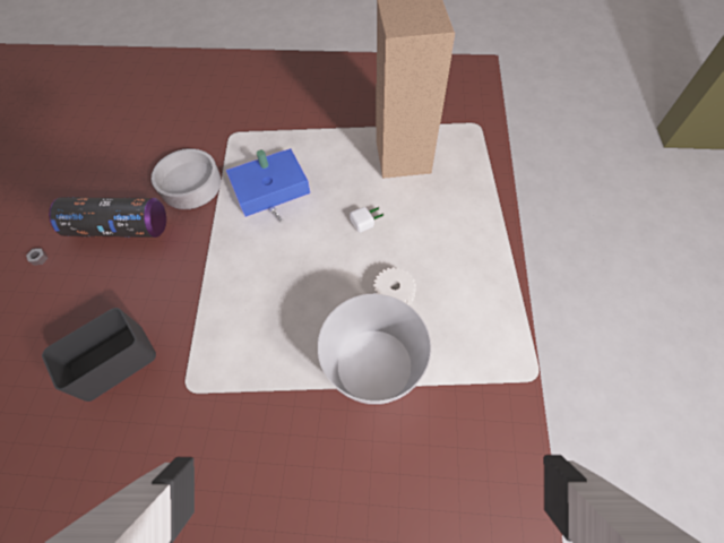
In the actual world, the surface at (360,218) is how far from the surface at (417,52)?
209 millimetres
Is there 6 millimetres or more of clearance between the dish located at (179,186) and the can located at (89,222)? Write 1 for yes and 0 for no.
1
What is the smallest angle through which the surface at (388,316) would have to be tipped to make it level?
77 deg
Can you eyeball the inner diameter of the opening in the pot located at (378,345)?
111 millimetres
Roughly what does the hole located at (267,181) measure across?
16 millimetres
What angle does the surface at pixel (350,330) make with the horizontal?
76 deg
